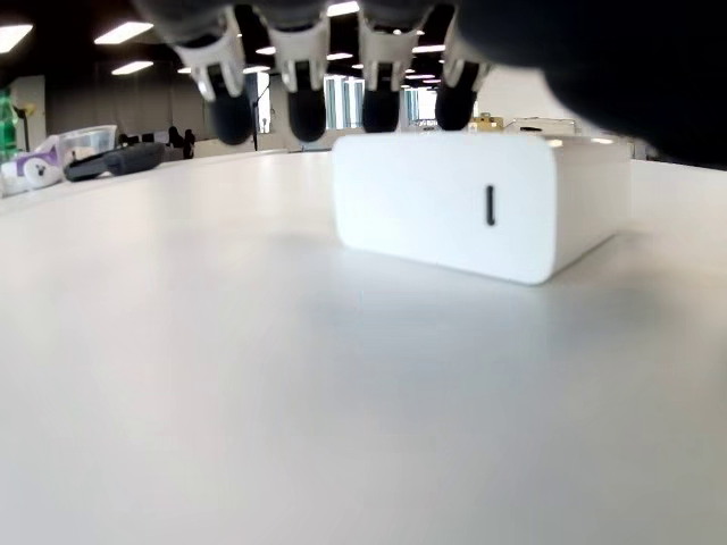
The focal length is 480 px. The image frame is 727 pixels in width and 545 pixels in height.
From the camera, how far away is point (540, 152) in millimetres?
87

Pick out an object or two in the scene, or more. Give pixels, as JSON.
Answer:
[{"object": "white charger", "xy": [477, 199]}]
